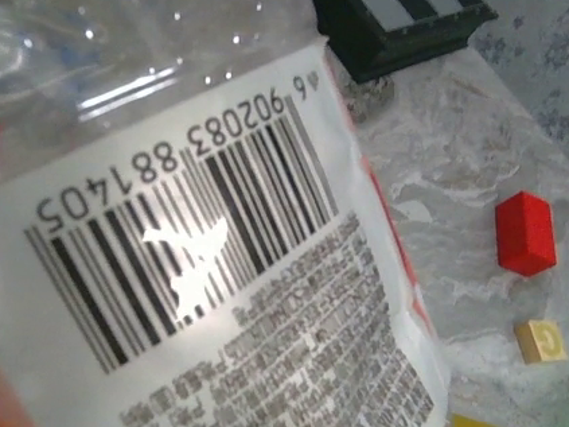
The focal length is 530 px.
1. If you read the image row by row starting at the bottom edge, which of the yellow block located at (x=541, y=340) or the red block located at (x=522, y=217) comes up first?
the yellow block
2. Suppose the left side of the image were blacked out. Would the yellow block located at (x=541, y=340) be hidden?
no
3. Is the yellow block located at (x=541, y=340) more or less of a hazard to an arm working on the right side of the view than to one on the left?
more
